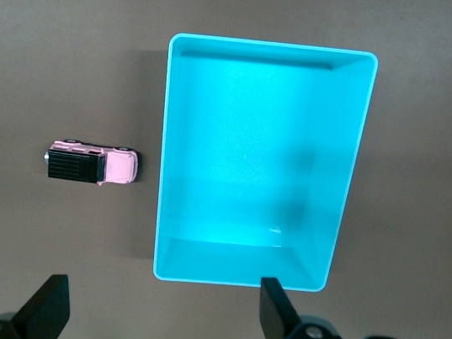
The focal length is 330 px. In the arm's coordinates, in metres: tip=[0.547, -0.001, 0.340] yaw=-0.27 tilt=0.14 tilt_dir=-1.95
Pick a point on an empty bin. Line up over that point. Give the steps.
Empty bin: pixel (178, 172)
Going straight down, the gripper lands at: (182, 147)
Offset right in the image ≈ -0.007 m
Offset up in the image ≈ -0.038 m
Image right, in the arm's axes = (cos(yaw), sin(yaw)) = (cos(-0.27), sin(-0.27)) = (0.964, -0.267)
Image up, in the arm's axes = (-sin(yaw), cos(yaw)) = (0.267, 0.964)
Move = offset right × image right + offset up × image up = -0.007 × (0.964, -0.267) + (-0.038) × (0.267, 0.964) = (-0.017, -0.035) m
Target = tip + move = (0.547, -0.001) + (-0.017, -0.035) = (0.530, -0.036) m
Distance to move = √((-0.017)² + (-0.035)²) = 0.039 m
Lined up to begin with (within 0.02 m)? 0.039 ≥ 0.02, so no
